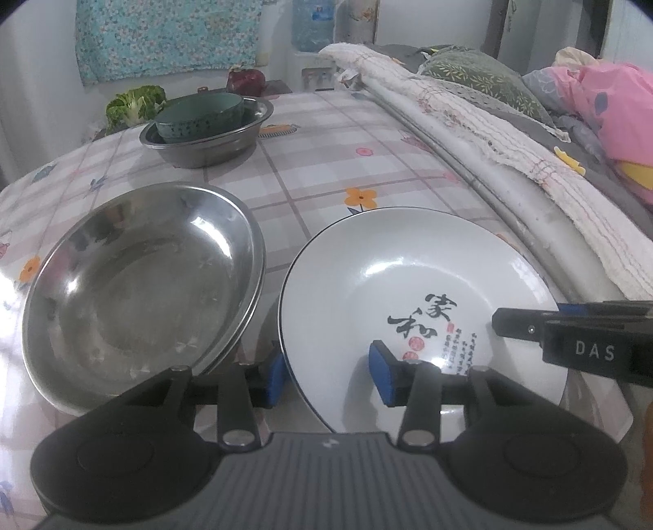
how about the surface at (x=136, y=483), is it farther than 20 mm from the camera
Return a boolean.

true

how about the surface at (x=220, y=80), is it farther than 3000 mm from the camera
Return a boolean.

false

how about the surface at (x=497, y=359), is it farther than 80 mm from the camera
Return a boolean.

true

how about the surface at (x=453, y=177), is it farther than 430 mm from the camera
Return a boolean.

false

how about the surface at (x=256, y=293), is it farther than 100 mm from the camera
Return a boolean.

true

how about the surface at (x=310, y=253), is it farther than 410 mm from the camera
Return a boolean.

false

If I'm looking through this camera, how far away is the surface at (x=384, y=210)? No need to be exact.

219 mm

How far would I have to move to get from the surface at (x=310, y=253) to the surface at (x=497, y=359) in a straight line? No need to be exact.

140 mm

